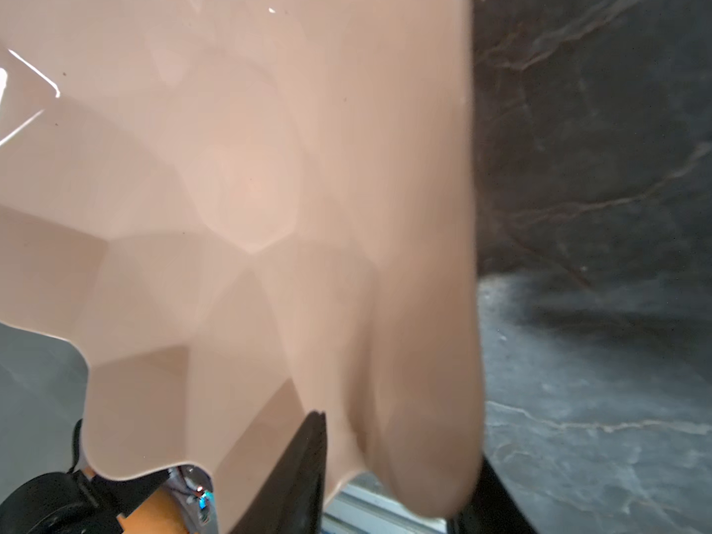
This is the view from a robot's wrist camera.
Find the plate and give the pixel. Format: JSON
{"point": [237, 170]}
